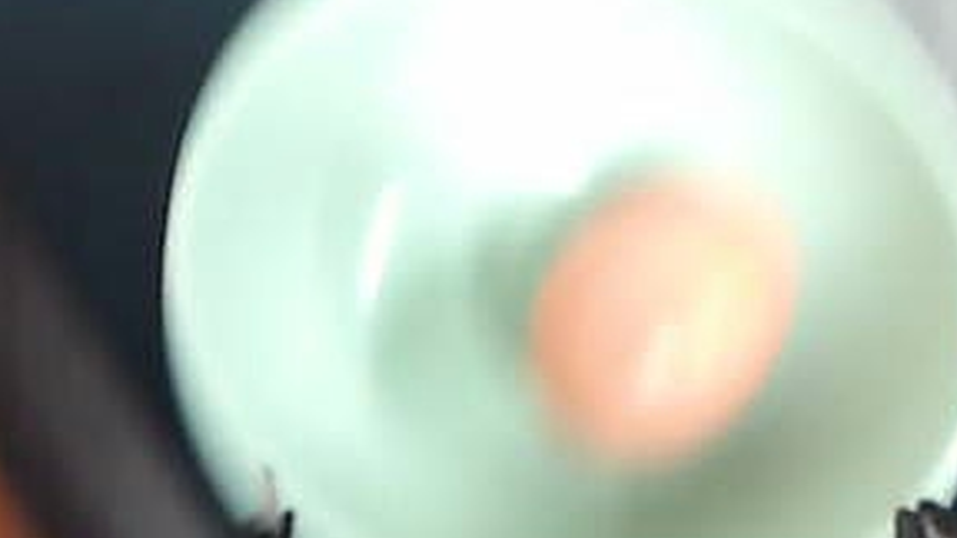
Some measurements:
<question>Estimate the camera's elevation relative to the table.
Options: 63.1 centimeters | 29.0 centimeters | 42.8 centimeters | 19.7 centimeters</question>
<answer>29.0 centimeters</answer>
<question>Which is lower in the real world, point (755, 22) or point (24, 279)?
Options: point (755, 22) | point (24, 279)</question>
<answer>point (24, 279)</answer>
